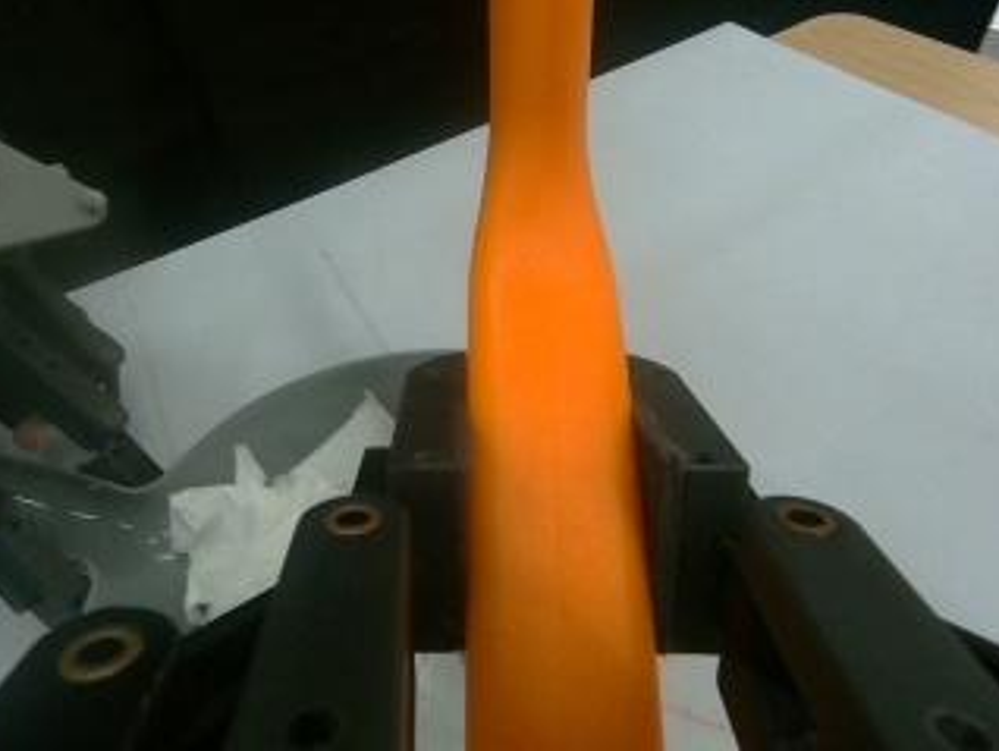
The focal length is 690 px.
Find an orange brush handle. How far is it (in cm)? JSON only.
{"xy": [563, 664], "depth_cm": 7.4}
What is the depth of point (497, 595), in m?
0.079
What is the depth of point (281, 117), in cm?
100.7
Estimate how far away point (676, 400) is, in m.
0.091
